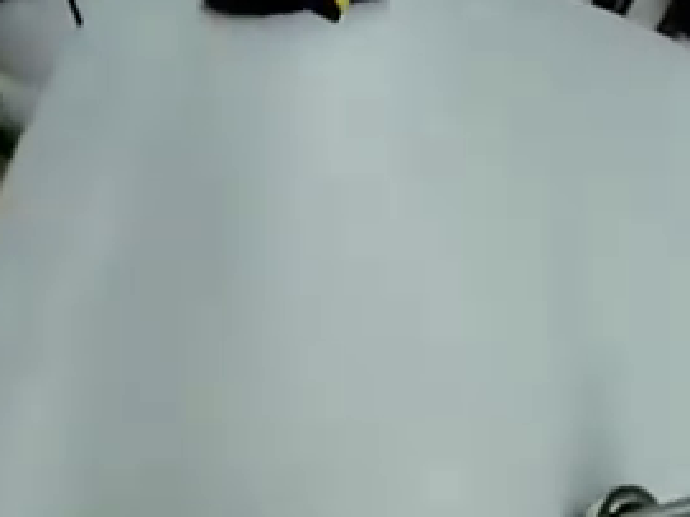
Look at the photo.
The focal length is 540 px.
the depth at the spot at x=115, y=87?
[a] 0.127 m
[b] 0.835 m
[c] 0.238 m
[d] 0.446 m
c
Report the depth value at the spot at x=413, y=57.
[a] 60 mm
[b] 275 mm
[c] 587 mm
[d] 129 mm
b
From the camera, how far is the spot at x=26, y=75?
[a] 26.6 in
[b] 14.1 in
a
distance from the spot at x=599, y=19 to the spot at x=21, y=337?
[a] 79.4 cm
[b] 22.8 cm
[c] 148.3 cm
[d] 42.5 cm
d
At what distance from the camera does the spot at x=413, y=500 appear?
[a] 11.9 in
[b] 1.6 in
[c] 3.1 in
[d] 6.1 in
d
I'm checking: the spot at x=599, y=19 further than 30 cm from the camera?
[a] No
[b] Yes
b
